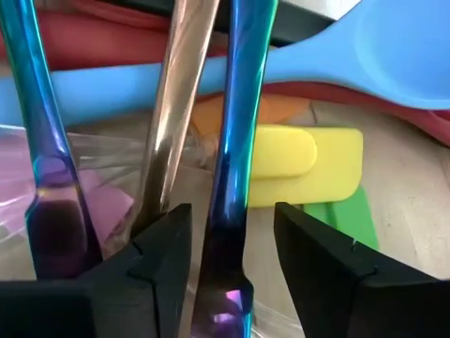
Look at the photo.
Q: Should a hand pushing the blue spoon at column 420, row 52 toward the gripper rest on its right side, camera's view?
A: yes
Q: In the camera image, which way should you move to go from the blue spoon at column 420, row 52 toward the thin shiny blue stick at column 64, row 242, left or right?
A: left
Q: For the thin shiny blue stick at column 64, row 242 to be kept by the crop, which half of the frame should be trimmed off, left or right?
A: right
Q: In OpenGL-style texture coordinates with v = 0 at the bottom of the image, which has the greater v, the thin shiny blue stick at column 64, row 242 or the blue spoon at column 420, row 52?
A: the blue spoon
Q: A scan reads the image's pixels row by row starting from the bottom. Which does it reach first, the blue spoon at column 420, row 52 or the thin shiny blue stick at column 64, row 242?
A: the thin shiny blue stick
